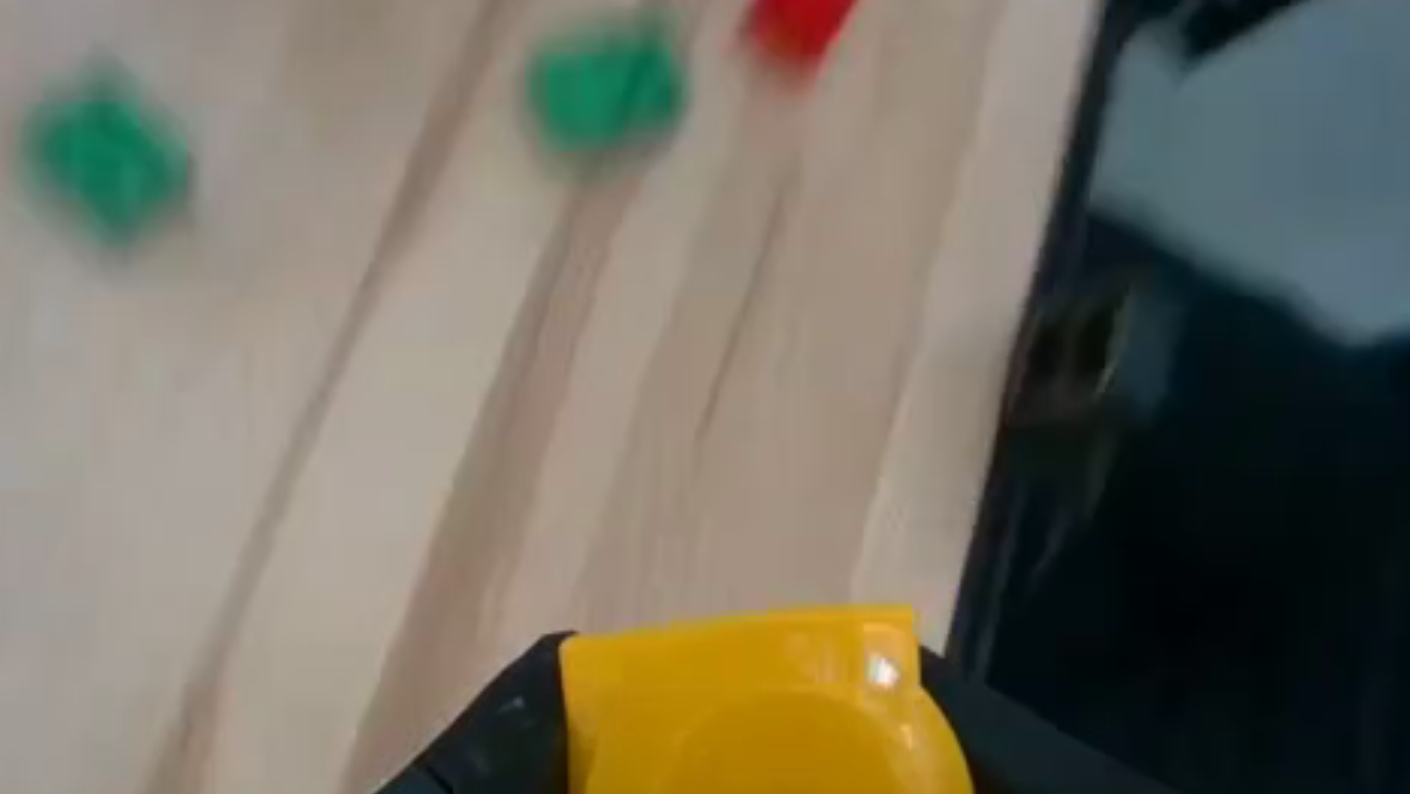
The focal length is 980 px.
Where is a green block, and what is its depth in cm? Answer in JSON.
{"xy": [110, 155], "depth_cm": 26.9}
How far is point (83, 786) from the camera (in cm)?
26.1
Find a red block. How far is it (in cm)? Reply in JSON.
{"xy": [780, 28], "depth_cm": 36.4}
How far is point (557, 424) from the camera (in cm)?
32.4
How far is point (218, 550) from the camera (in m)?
0.281
